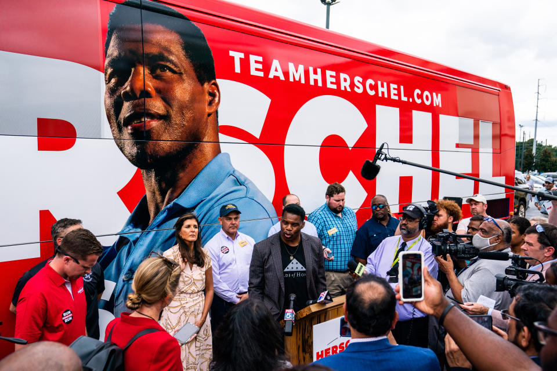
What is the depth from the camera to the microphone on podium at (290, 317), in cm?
323.3
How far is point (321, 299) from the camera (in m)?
3.432
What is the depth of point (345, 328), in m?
2.977
